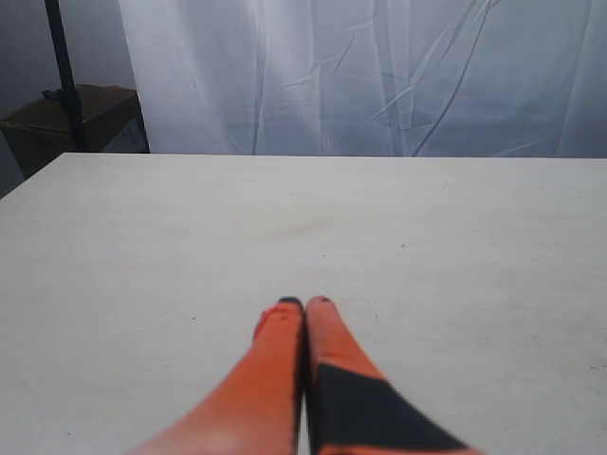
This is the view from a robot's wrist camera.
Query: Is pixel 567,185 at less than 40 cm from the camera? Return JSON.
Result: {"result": false}
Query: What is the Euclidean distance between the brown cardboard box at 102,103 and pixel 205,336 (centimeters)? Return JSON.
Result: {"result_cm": 69.2}
